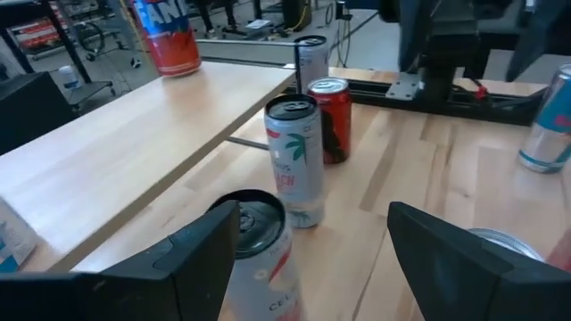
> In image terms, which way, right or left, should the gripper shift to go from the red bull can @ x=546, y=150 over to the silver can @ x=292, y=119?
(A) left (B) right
A
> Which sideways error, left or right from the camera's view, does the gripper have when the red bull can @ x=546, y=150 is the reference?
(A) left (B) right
A
